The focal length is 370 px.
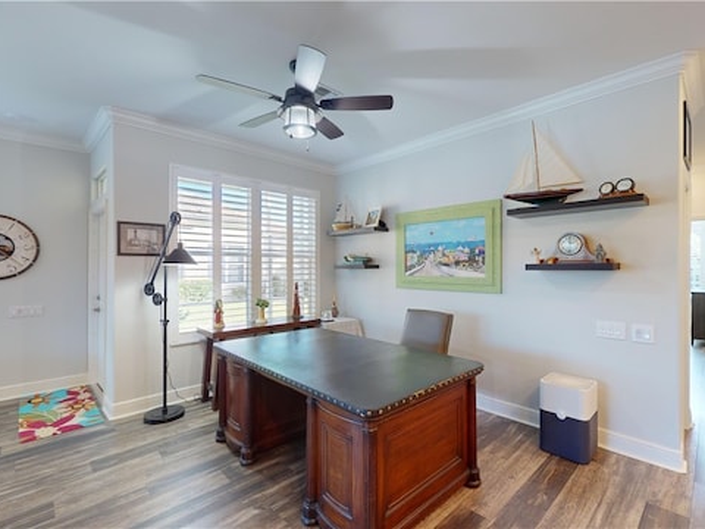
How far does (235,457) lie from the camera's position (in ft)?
9.00

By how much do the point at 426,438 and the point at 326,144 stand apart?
338 centimetres

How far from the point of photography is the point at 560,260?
2.92 metres

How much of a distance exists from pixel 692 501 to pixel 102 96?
5138 mm

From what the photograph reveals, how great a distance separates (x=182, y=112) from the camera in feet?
11.5

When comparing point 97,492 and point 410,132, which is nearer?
point 97,492

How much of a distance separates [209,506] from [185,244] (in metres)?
2.54

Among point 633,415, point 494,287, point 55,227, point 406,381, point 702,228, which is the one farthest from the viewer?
point 702,228

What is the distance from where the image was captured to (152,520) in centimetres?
210

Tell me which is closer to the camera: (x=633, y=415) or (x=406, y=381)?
(x=406, y=381)

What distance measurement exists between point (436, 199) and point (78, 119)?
12.1 feet

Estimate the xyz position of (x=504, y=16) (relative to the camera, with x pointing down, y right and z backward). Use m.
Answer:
(-1.43, 0.88, -2.07)

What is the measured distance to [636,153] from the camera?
2609mm

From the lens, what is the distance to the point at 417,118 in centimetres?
350

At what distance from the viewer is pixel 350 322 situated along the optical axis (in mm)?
4767

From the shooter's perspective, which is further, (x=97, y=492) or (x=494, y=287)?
(x=494, y=287)

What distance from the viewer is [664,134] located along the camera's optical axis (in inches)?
98.0

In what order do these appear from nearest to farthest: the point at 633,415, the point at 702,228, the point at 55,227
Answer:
the point at 633,415 → the point at 55,227 → the point at 702,228

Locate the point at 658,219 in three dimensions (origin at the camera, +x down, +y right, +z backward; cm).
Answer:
(-32, 219, -251)

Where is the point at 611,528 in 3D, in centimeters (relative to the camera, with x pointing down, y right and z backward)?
(142, 141, -192)

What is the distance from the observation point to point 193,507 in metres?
2.20

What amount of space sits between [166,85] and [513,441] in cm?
399

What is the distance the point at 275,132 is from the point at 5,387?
3.88 m
